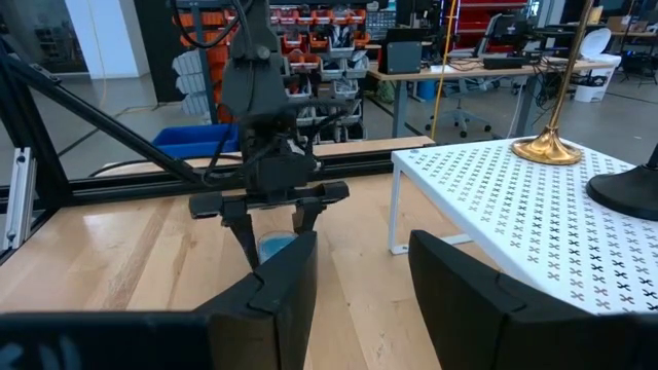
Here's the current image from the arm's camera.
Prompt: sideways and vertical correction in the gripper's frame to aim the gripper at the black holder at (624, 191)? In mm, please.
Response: 221 millimetres right and 40 millimetres down

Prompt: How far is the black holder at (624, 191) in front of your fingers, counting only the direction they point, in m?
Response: ~0.146 metres

